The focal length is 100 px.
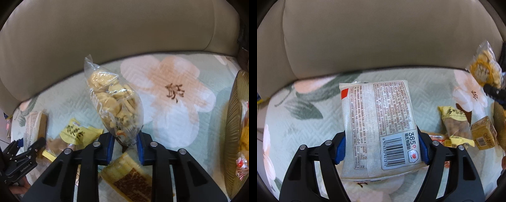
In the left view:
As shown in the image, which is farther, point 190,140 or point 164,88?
point 164,88

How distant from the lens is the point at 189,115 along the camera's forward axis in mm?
116

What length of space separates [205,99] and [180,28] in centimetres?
14.5

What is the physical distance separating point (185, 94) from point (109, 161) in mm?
143

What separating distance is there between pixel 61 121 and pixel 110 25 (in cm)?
18.4

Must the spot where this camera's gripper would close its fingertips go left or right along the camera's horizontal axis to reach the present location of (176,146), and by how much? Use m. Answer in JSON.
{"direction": "right", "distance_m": 0.065}

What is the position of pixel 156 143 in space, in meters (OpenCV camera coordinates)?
(0.029, 0.038, 0.078)

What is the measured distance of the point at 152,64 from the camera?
0.165 m

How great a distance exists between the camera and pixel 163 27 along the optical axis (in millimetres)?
126

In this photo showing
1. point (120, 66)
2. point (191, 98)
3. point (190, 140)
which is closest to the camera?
point (190, 140)

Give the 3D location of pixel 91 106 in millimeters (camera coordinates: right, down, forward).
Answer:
(-53, 8, 146)

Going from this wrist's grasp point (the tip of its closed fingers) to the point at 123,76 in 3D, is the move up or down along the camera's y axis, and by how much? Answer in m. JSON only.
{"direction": "up", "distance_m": 0.080}

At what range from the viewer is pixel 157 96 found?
138 mm

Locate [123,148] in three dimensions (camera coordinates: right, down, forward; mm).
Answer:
(-2, 60, 111)

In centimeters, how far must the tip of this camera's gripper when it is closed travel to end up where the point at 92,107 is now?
6.1

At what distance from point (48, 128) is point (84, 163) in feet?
0.497

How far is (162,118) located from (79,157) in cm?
10.9

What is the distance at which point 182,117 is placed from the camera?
117 millimetres

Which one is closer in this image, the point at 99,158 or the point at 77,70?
the point at 99,158

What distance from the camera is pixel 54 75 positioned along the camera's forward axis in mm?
167

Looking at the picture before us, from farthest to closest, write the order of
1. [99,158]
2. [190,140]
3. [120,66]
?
1. [120,66]
2. [190,140]
3. [99,158]

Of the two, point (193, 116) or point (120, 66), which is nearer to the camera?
point (193, 116)

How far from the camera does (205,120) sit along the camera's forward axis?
0.347 feet

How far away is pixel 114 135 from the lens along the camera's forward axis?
0.302 feet

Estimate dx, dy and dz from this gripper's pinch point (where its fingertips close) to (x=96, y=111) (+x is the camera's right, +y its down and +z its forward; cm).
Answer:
(-4.5, -2.1, 1.2)

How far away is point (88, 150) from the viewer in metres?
0.069

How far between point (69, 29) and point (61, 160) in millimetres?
176
